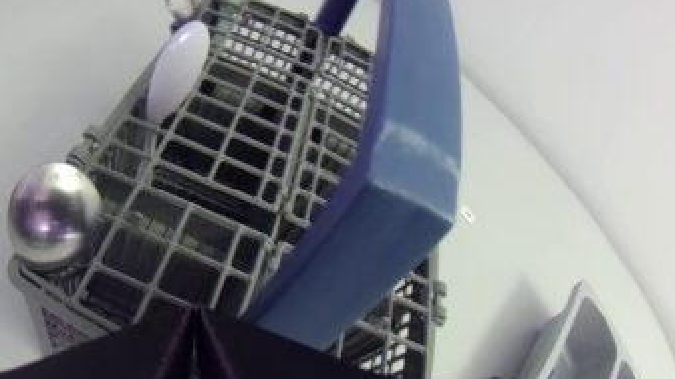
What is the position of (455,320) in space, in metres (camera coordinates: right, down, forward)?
(0.100, 0.102, 0.348)

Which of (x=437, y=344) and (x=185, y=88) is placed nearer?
(x=185, y=88)

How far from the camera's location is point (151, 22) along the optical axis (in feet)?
1.29

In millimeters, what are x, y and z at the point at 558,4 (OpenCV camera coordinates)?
(323, -243, 534)

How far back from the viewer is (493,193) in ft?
1.60

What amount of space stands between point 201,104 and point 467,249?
11.79 inches

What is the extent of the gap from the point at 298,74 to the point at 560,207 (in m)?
0.48

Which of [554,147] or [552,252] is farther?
[554,147]

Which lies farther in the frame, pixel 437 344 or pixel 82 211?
pixel 437 344

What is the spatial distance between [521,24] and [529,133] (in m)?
0.16

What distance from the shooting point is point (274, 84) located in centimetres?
21.4

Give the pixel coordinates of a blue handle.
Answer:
[402,124]

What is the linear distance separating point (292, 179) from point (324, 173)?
16 millimetres

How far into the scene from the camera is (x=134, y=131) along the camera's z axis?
165 mm

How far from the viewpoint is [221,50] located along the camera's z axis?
8.44 inches

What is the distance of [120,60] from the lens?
34.1 centimetres

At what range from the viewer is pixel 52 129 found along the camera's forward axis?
0.27 meters

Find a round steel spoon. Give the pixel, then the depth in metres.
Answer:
(54, 215), 0.116 metres

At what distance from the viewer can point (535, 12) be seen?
0.56 meters
